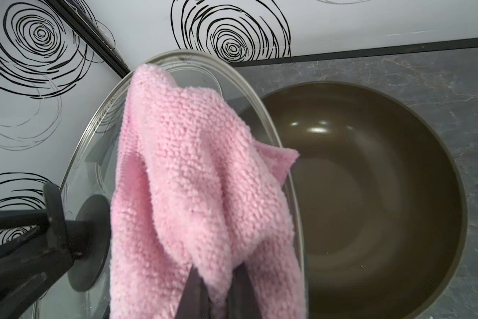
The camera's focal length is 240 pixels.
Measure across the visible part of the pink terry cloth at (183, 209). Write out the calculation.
Physical size ≈ 7.2 cm
Edge pixels: (111, 209), (288, 209)
Size in the image = 288 - 111 = 177 px
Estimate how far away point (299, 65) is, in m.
0.531
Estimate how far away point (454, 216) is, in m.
0.241
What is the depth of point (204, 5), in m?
0.567
